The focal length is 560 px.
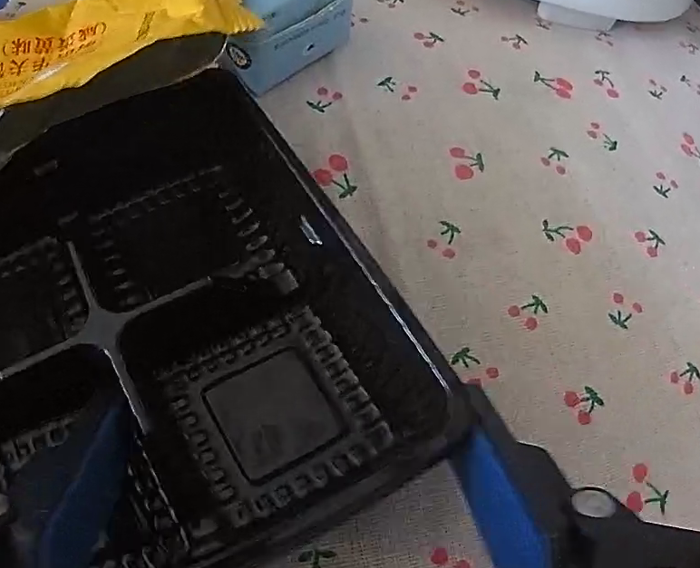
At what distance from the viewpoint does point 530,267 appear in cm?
15.8

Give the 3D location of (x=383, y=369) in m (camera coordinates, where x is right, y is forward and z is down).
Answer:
(0.007, 0.120, 0.018)

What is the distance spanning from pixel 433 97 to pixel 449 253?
0.066 metres

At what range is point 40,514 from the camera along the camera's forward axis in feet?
0.228

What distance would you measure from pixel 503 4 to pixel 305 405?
0.671 feet

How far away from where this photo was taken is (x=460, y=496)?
124 millimetres

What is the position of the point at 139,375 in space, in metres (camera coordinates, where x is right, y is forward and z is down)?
(-0.048, 0.120, 0.021)

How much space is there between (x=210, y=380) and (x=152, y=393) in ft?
0.047

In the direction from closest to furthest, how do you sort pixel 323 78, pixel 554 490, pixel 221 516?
pixel 554 490, pixel 221 516, pixel 323 78

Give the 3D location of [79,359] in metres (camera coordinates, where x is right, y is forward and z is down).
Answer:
(-0.060, 0.115, 0.018)

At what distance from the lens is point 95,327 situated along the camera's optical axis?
0.381 ft

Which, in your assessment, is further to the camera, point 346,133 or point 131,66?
point 346,133

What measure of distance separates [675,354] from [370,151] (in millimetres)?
116

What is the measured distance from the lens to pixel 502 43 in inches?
8.31

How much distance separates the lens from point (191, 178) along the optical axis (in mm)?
147

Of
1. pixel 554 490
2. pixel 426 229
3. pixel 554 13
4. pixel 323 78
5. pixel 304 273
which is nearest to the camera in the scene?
pixel 554 490

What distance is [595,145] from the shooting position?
7.40 inches

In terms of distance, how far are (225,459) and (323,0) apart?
0.143 metres

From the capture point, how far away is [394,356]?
11.4cm

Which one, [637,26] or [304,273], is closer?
[304,273]

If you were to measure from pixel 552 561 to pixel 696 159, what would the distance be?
0.188 m

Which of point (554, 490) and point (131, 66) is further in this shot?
point (131, 66)

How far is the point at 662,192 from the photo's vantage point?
0.181 metres
